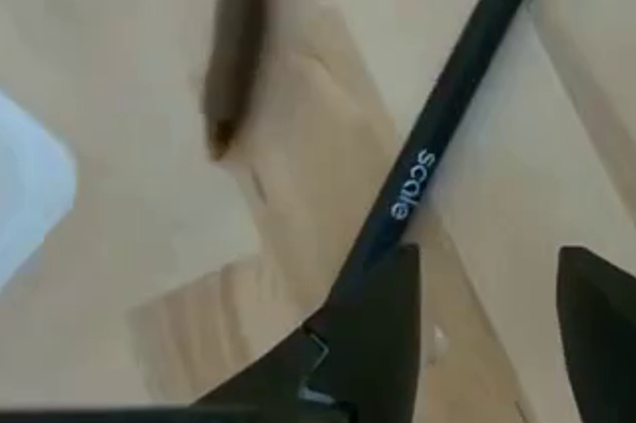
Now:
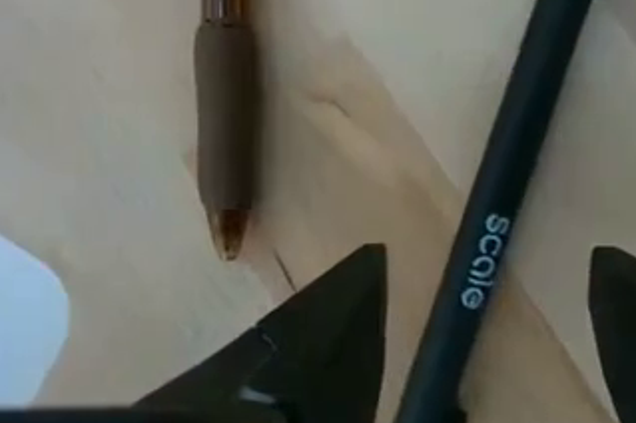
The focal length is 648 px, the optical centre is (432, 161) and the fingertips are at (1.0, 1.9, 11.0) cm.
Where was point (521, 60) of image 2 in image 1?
[461, 44]
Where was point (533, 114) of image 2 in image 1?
[464, 85]
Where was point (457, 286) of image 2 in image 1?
[389, 201]
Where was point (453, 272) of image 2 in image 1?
[388, 191]
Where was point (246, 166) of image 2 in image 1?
[243, 90]
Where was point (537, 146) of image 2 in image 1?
[464, 106]
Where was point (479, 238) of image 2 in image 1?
[411, 167]
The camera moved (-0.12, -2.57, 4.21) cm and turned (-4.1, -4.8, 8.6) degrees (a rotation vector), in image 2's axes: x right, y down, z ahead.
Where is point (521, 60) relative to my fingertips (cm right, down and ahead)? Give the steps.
In image 1: (461, 44)
Lens distortion: small
With the camera's turn undone = (461, 44) rotated by (4.1, 4.8, -8.6) degrees = (495, -13)
Disparity in y = -13 − 60 = -73 px
Pixels from centre = -13 − 161 = -174 px
Depth = (focal length × move down − pixels from centre × move ahead) / disparity = (648 × (-2.57) − (-174) × 4.21) / (-73) = (-1665.36 − (-732.54)) / (-73) = -932.82 / (-73) = 12.8 cm
Right of the camera = (x − centre x) × depth / focal length = (521 − 432) × 12.8 / 648 = 1.8 cm
Down from the camera = (y − centre y) × depth / focal length = (60 − 161) × 12.8 / 648 = -2.0 cm
From the fingertips = (right, down, depth) − fingertips = (1.8, -2.0, 12.8) − (1.0, 1.9, 11.0) = (0.8, -3.9, 1.8) cm
Between the fingers? no
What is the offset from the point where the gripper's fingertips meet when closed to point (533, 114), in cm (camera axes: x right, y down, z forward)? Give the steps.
In image 1: (464, 85)
Lens distortion: small
With the camera's turn undone = (464, 85) rotated by (4.1, 4.8, -8.6) degrees = (504, 29)
Disparity in y = 29 − 114 = -85 px
Pixels from centre = 29 − 161 = -132 px
Depth = (focal length × move down − pixels from centre × move ahead) / disparity = (648 × (-2.57) − (-132) × 4.21) / (-85) = (-1665.36 − (-555.72)) / (-85) = -1109.64 / (-85) = 13.1 cm
Right of the camera = (x − centre x) × depth / focal length = (533 − 432) × 13.1 / 648 = 2.0 cm
Down from the camera = (y − centre y) × depth / focal length = (114 − 161) × 13.1 / 648 = -1.0 cm
From the fingertips = (right, down, depth) − fingertips = (2.0, -1.0, 13.1) − (1.0, 1.9, 11.0) = (1.0, -2.9, 2.1) cm
Between the fingers? no
